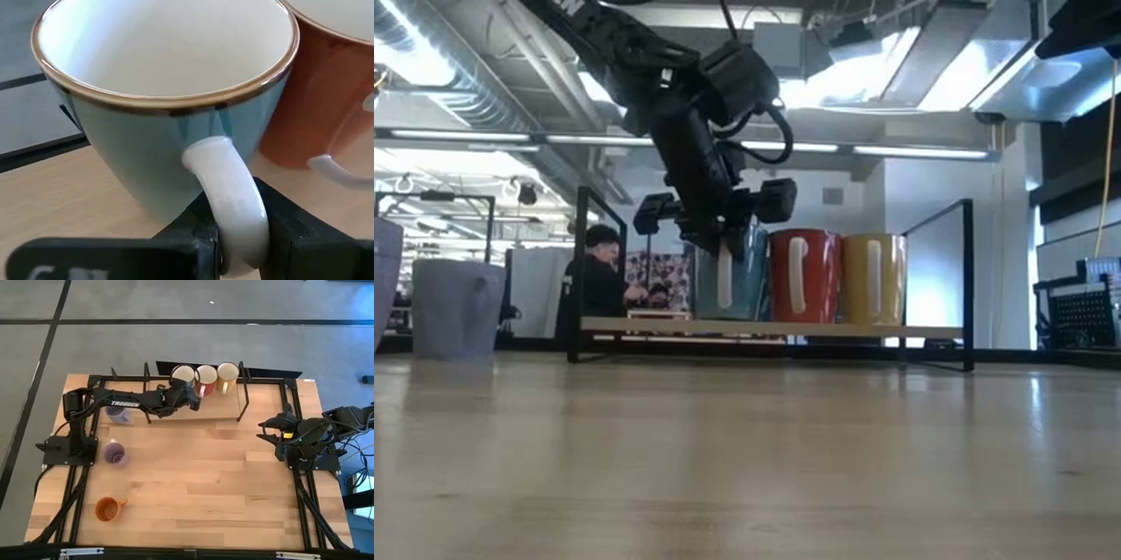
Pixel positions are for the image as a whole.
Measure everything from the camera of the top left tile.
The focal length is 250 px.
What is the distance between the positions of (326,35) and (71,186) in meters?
0.188

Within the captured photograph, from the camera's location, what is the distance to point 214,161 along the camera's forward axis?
0.077 metres

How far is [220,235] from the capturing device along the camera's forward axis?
0.066m

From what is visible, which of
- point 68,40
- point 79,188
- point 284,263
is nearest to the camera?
point 284,263

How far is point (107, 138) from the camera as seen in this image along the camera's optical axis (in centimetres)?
9.0

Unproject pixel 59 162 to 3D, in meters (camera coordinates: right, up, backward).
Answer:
(-0.100, -0.018, -0.209)

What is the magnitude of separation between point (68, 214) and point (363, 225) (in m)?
0.208

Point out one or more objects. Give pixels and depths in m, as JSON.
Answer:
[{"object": "red mug", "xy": [364, 86], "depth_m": 0.102}, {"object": "teal mug", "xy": [163, 101], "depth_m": 0.074}]

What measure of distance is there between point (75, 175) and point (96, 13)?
129 millimetres

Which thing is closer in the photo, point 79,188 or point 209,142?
point 209,142

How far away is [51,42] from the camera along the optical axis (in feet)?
0.325

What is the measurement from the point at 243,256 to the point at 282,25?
8.7cm

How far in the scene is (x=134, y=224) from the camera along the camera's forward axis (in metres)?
0.176

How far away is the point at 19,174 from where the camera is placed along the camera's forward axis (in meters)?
0.203

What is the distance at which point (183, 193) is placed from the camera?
0.110m

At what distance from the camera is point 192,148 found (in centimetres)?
8.2

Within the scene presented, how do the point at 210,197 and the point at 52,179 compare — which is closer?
the point at 210,197

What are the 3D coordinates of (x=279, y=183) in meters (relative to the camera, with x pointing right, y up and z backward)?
(0.071, -0.033, -0.188)
